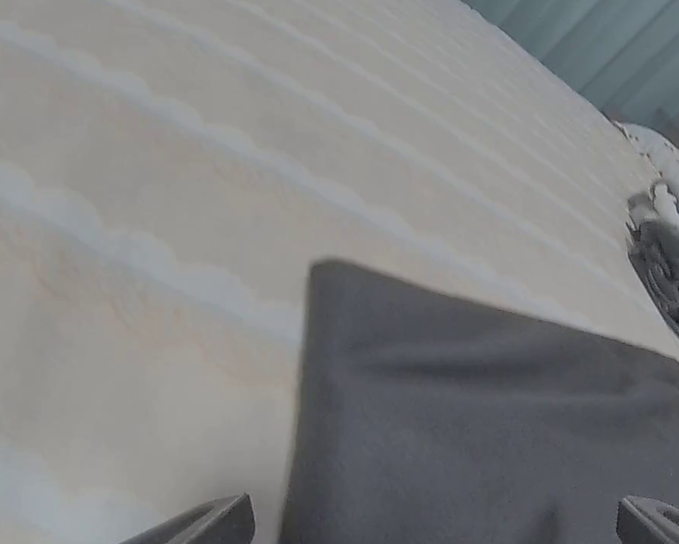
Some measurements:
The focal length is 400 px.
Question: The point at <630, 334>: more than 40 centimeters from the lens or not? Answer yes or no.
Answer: No

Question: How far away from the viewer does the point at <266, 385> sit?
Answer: 12.1 centimeters

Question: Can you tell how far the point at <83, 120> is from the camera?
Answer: 15.1 centimeters

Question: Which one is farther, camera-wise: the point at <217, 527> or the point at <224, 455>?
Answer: The point at <224, 455>

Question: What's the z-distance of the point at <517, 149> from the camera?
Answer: 36.5 centimeters

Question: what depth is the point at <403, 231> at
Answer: 19.6 centimeters

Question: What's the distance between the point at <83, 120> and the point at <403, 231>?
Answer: 15.1 centimeters

